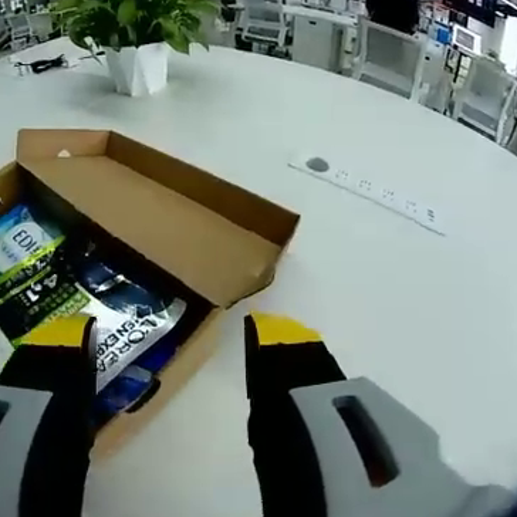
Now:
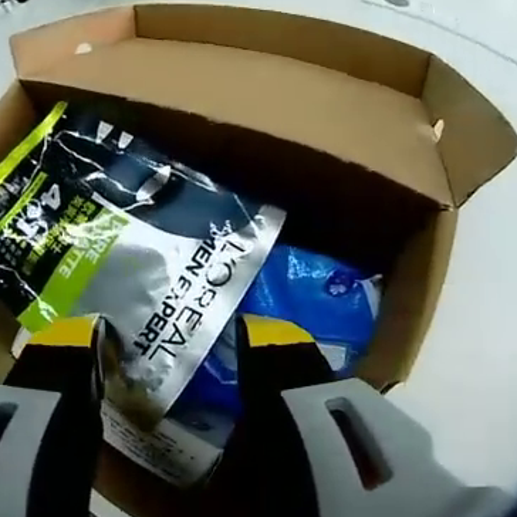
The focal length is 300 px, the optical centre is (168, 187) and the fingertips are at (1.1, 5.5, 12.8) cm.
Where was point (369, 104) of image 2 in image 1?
[230, 246]
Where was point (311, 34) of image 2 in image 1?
[225, 195]
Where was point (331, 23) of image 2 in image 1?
[240, 189]
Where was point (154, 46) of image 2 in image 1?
[114, 169]
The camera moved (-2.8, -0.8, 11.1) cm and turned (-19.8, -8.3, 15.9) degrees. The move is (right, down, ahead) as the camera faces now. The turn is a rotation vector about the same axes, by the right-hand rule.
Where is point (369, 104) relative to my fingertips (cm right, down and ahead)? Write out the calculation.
In image 1: (230, 246)
Lens distortion: too large to triangulate
Depth ≈ 14.6 cm
Right of the camera ≈ 12.1 cm
Down from the camera ≈ -5.0 cm
From the fingertips = (right, down, depth) - fingertips = (12.1, -5.0, 14.6) - (1.1, 5.5, 12.8) = (11.0, -10.5, 1.8) cm
Would the fingertips close on that exact spot? no
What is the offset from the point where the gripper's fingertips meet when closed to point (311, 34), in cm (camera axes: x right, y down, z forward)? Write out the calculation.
In image 1: (225, 195)
Lens distortion: too large to triangulate
Depth ≈ 19.8 cm
Right of the camera ≈ 11.5 cm
Down from the camera ≈ -12.2 cm
From the fingertips = (right, down, depth) - fingertips = (11.5, -12.2, 19.8) - (1.1, 5.5, 12.8) = (10.4, -17.7, 7.0) cm
Would the fingertips close on that exact spot? no
